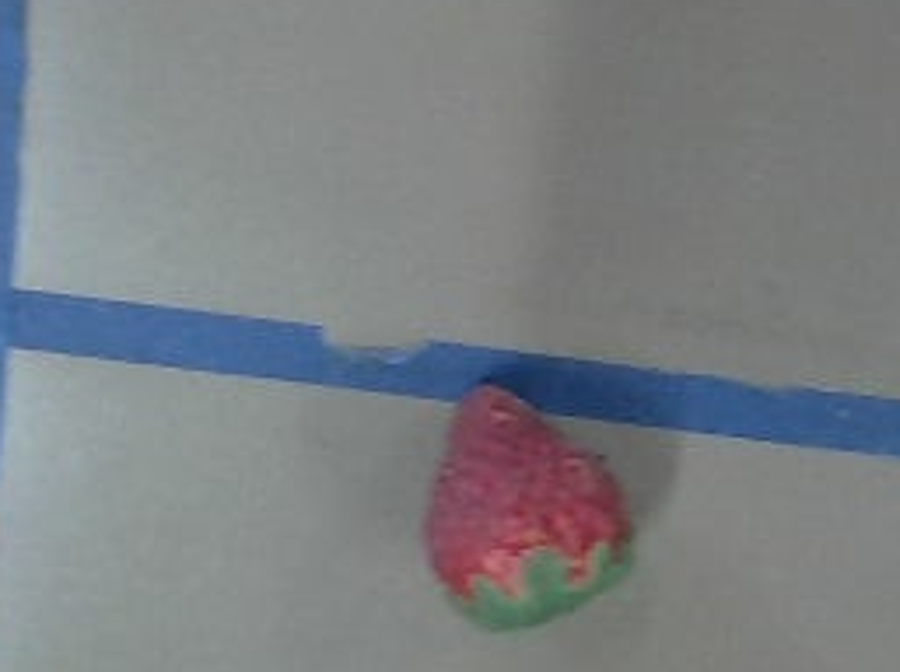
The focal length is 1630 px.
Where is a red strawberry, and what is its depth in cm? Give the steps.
Location: (527, 509)
Endpoints: (443, 468), (600, 586)
Apparent span = √((600 - 443)² + (586 - 468)²) = 196 px
True span ≈ 2.9 cm
Depth = focal length · true span / apparent span = 1630 · 2.9 / 196 = 24.1 cm
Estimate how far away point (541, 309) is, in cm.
25.3
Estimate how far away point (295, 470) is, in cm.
26.3
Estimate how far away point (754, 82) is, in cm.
24.1
